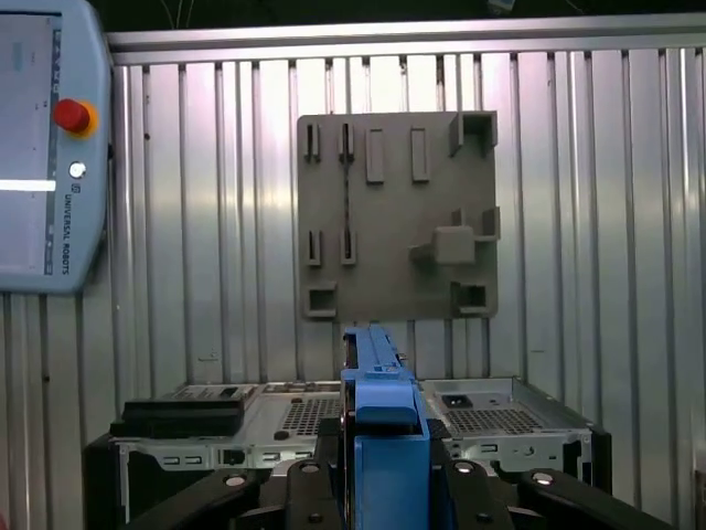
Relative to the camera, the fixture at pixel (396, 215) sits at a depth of 459 mm.
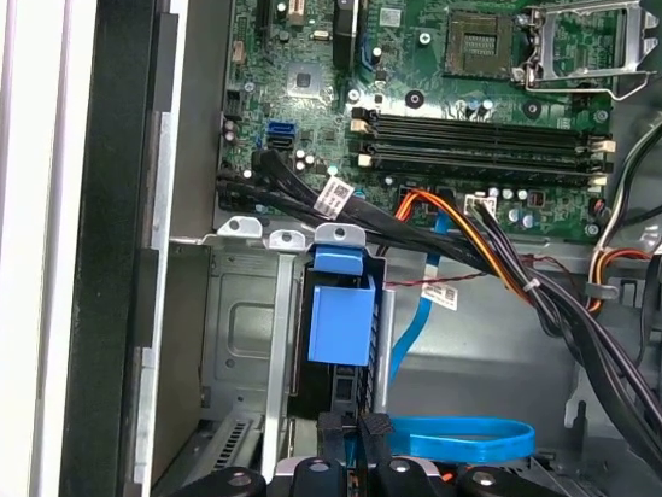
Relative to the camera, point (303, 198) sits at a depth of 245 mm.
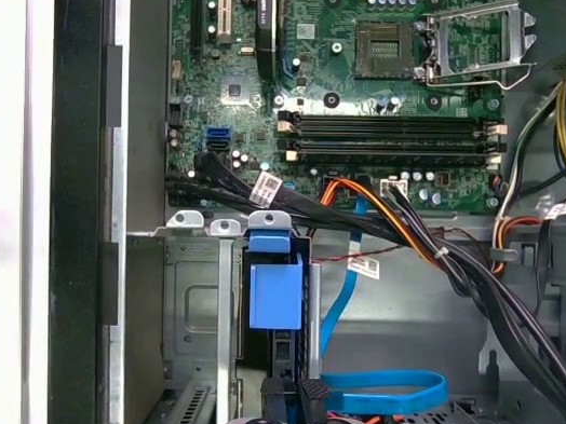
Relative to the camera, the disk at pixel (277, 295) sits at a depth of 174 mm.
